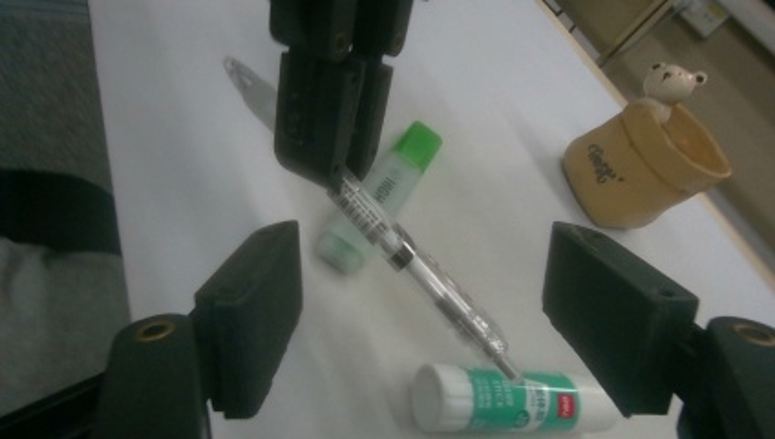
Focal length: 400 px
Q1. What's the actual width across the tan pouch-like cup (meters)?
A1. Around 0.103 m.

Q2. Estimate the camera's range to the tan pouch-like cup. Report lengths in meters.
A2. Around 0.265 m.

